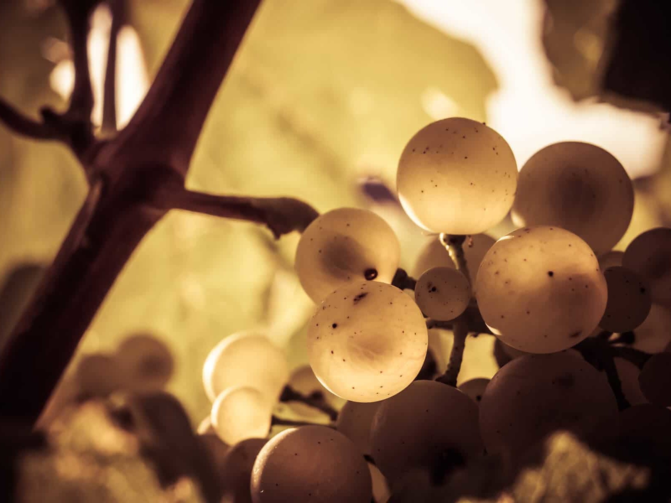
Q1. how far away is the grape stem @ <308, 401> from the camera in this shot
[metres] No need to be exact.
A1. It's 0.12 m away.

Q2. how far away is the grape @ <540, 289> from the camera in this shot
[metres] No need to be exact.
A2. It's 0.09 m away.

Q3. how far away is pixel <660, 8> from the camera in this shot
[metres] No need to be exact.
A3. It's 0.13 m away.

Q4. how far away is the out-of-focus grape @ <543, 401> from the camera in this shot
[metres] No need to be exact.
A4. It's 0.09 m away.

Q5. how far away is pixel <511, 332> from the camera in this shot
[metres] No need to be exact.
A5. It's 0.09 m away.

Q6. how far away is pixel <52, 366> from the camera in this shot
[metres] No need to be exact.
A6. It's 0.11 m away.

